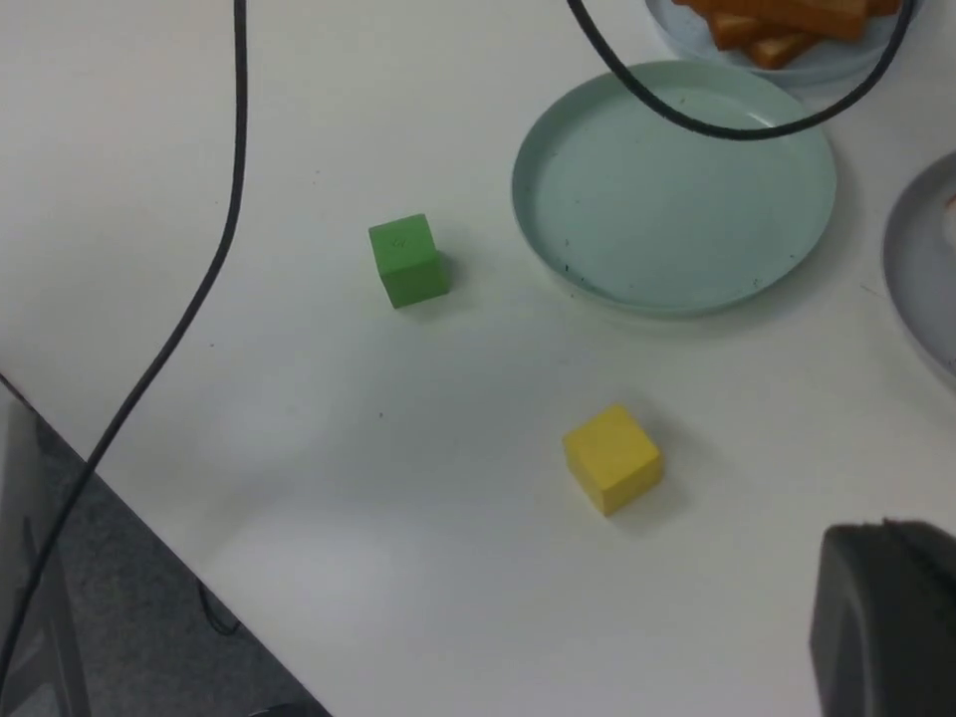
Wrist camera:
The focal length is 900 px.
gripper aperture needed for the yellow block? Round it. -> around 4 cm
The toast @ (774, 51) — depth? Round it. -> around 57 cm
